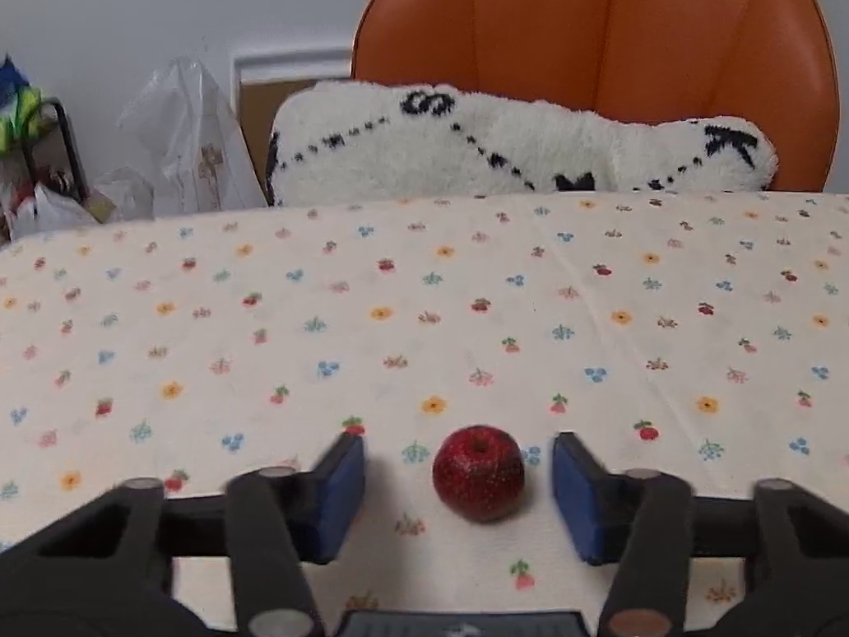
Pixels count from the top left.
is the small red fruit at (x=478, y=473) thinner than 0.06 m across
Yep.
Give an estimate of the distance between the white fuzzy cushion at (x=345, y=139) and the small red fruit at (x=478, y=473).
~0.440 m
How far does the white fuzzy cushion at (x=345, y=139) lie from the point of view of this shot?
It's about 0.530 m away.
